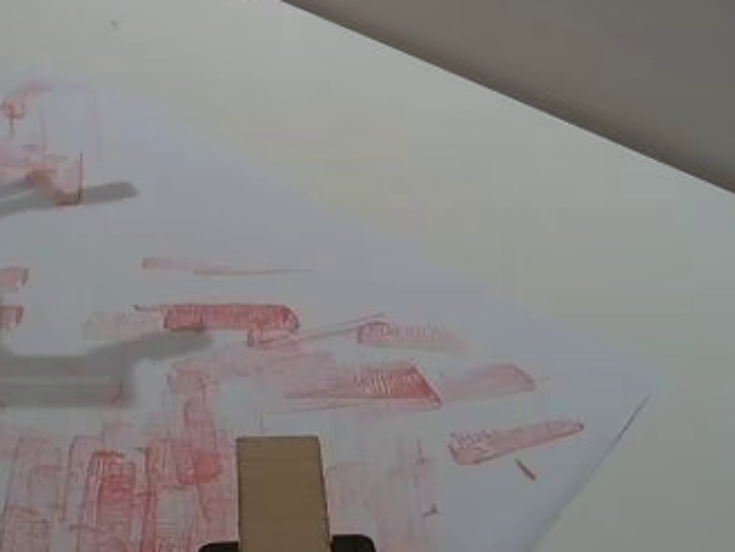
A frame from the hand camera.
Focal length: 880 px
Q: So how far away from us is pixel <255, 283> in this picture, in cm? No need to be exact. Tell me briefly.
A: Measured from the camera, pixel <255, 283> is 28 cm away.
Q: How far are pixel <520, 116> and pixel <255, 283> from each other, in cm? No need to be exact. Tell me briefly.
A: The actual distance between pixel <520, 116> and pixel <255, 283> is close to 17 cm.
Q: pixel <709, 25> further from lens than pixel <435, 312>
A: Yes
